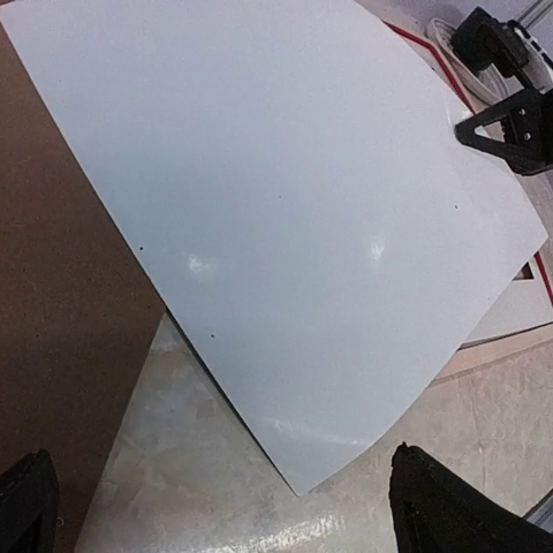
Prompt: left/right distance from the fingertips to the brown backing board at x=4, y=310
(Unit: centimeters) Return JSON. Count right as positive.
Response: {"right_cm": -10.0}

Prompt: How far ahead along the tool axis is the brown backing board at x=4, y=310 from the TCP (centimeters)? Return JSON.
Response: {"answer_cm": 8.6}

